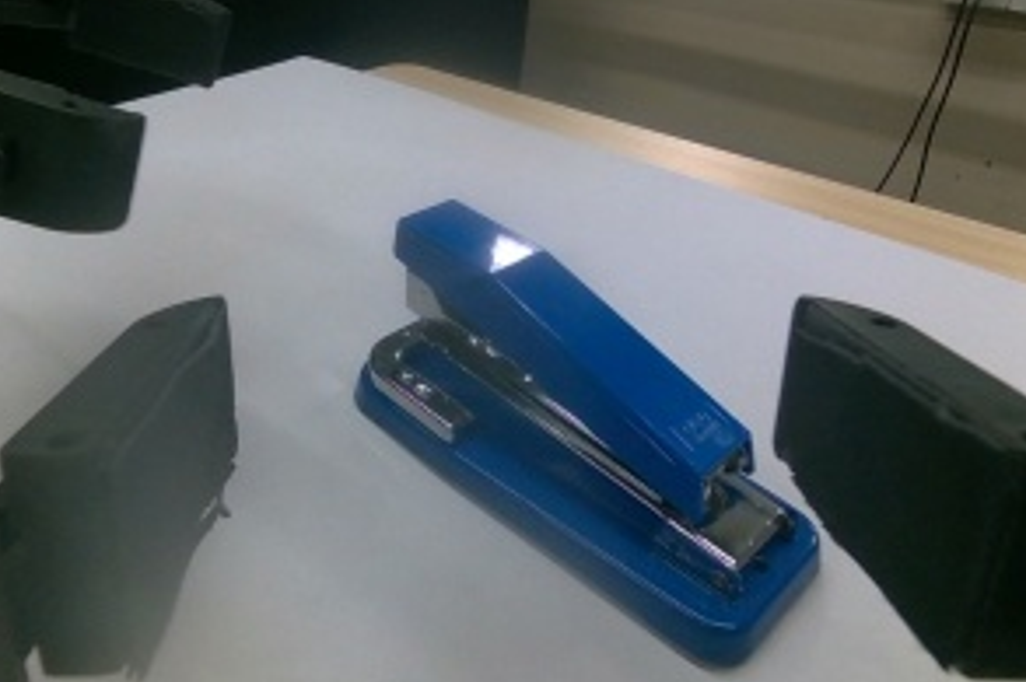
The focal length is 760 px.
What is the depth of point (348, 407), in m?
0.24
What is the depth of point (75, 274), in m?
0.31
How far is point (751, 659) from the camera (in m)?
0.17
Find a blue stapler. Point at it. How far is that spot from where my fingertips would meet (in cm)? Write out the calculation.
Where the fingertips would meet: pixel (496, 336), depth ≈ 11.2 cm
Blue stapler: pixel (523, 389), depth ≈ 20.5 cm
Forward = object depth - fingertip depth = 20.5 - 11.2 = 9.3 cm
Right of the fingertips ≈ 1.5 cm
Down from the fingertips ≈ 2.0 cm
Distance = √(forward² + right² + down²) = √(9.3² + 1.5² + 2.0²) = 9.6 cm
